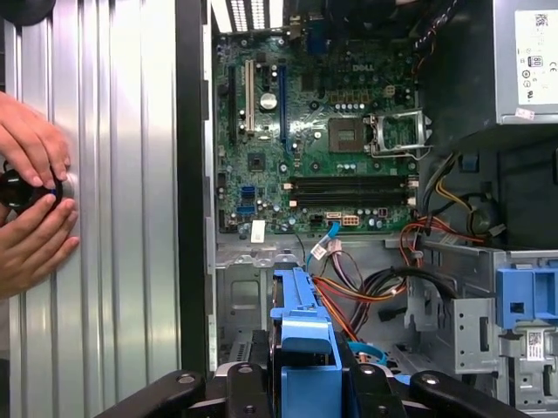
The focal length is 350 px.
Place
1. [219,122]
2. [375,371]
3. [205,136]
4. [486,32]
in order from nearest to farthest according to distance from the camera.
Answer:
[375,371]
[205,136]
[486,32]
[219,122]

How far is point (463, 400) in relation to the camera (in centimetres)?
9.3

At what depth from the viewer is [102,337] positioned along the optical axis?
0.439 m

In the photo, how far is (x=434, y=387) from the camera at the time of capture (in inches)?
3.90

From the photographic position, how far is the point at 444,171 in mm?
404

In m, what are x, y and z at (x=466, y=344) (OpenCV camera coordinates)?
(0.151, 0.106, 0.275)

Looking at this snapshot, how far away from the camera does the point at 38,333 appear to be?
43.6cm

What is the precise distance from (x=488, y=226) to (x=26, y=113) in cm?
57.8

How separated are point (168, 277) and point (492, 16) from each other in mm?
430

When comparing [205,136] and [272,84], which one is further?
[272,84]

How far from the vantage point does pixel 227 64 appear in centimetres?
41.9

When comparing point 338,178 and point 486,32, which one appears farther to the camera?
point 338,178

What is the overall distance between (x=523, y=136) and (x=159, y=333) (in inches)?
18.23

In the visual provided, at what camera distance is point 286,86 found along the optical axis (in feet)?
1.371

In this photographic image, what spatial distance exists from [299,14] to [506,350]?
0.380 m

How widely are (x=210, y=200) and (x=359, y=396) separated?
0.653 ft

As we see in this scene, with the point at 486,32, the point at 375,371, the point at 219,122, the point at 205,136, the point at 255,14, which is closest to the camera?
the point at 375,371

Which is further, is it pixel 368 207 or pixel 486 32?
pixel 368 207

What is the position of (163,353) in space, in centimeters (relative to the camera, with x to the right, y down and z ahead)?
(-14.8, 17.9, 43.8)

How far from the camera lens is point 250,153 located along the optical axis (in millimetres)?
418

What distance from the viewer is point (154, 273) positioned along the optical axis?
43.9 centimetres

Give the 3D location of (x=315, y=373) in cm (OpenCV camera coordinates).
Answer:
(1.2, 5.3, 11.5)

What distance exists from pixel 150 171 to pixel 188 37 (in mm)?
215
